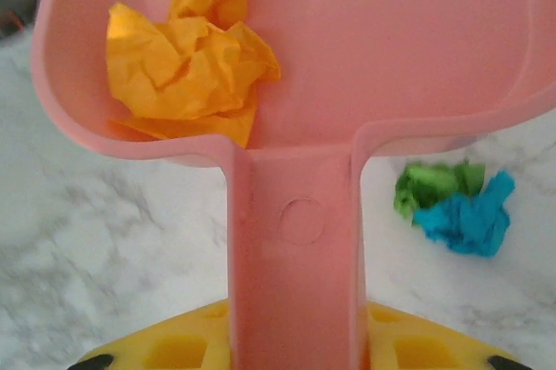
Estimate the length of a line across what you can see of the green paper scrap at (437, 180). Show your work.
True size ≈ 6.2 cm
Opposite edges: (395, 195), (484, 165)
Size in the image = √((484 - 395)² + (195 - 165)²) = 94 px
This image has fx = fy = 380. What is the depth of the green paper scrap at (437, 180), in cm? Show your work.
Distance = focal length · true size / size in the image = 380 · 6.2 / 94 = 25.1 cm
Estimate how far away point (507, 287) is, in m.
0.246
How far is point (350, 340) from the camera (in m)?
0.069
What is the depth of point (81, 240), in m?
0.314
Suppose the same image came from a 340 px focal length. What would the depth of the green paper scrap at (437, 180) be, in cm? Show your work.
Distance = focal length · true size / size in the image = 340 · 6.2 / 94 = 22.4 cm
